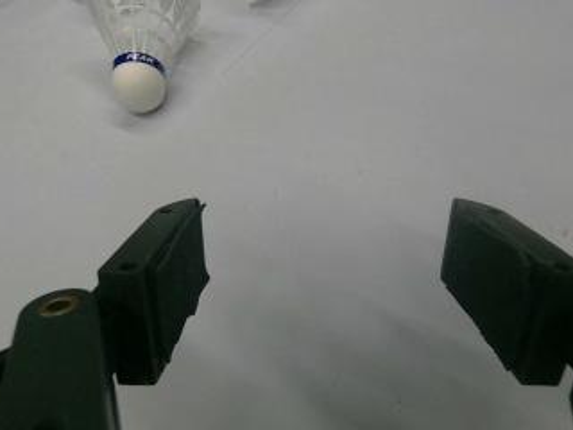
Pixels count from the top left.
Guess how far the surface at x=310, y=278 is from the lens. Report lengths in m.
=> 0.14 metres
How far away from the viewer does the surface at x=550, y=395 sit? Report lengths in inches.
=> 4 inches
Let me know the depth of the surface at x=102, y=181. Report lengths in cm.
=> 18 centimetres
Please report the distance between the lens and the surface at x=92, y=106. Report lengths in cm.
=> 22 centimetres
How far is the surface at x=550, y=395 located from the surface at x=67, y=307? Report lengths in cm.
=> 12 centimetres
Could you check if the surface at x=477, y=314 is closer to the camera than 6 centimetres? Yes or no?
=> no
